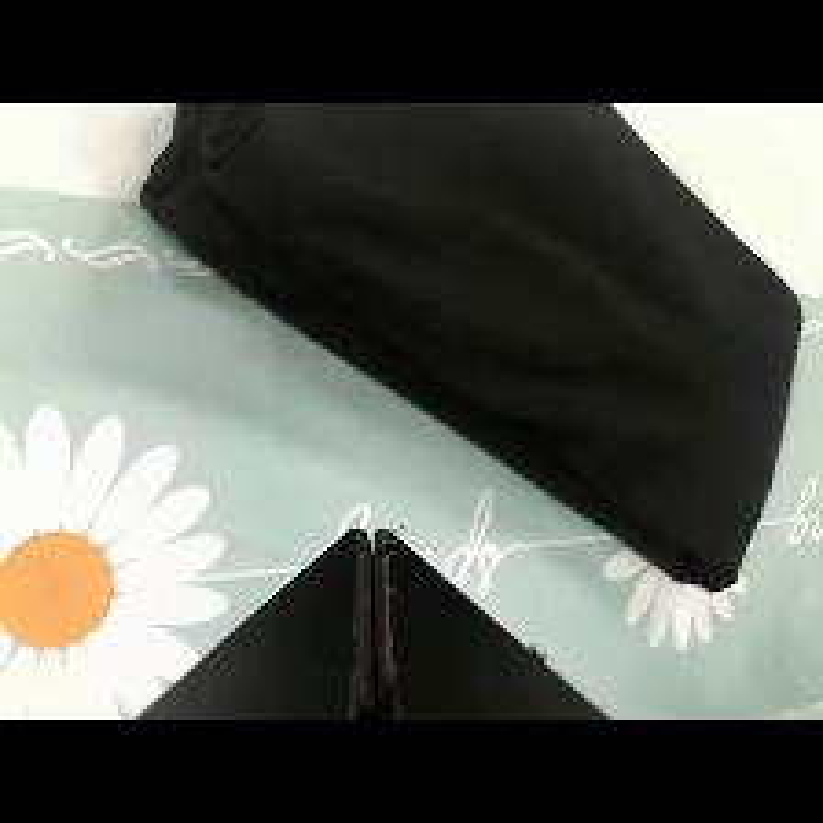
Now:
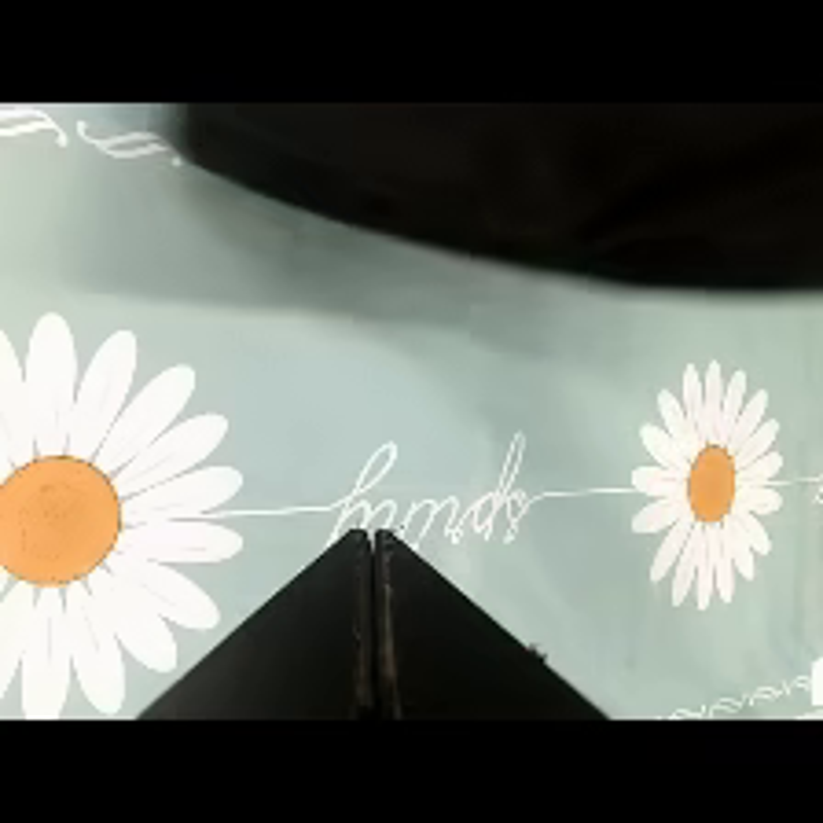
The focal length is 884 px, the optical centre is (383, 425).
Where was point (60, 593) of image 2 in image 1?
[60, 654]
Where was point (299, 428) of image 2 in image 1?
[276, 495]
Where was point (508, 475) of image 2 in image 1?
[479, 530]
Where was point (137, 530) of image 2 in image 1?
[128, 596]
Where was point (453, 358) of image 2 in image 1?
[419, 424]
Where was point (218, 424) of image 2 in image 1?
[201, 496]
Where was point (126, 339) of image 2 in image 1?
[114, 424]
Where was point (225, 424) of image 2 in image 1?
[207, 496]
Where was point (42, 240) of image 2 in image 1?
[36, 342]
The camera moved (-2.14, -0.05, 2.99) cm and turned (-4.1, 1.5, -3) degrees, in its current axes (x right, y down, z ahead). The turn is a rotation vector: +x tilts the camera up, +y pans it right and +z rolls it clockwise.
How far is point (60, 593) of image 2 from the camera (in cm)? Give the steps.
Match in image 1: (60, 654)
Lens distortion: small
Corrected for the turn = (60, 654) rotated by (4.1, -1.5, 3) degrees = (29, 572)
Disparity in x = 29 - 60 = -31 px
Pixels from centre = 29 - 383 = -354 px
Depth = (focal length * move right - pixels from centre * move ahead) / disparity = (884 * (-2.14) - (-354) * 2.99) / (-31) = (-1891.76 - (-1058.46)) / (-31) = -833.3 / (-31) = 26.9 cm
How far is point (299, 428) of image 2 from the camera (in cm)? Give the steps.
Match in image 1: (276, 495)
Lens distortion: small
Corrected for the turn = (276, 495) rotated by (4.1, -1.5, 3) degrees = (251, 425)
Disparity in x = 251 - 299 = -48 px
Pixels from centre = 251 - 383 = -132 px
Depth = (focal length * move right - pixels from centre * move ahead) / disparity = (884 * (-2.14) - (-132) * 2.99) / (-48) = (-1891.76 - (-394.68)) / (-48) = -1497.08 / (-48) = 31.2 cm
